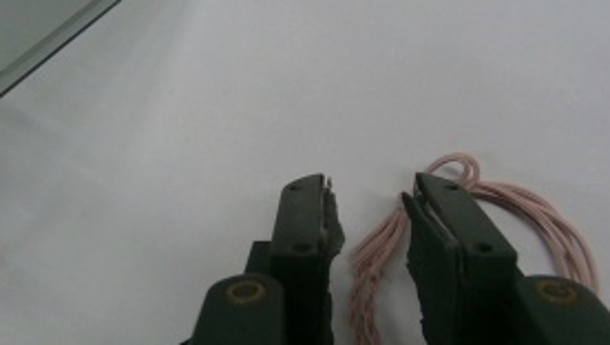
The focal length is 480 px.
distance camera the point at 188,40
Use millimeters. roughly 145 millimeters
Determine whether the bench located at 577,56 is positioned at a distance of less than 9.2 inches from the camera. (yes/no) yes
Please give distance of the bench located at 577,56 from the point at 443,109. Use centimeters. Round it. roughly 4 centimeters
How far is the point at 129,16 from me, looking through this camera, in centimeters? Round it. roughly 15 centimeters
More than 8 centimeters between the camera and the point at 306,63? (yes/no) yes
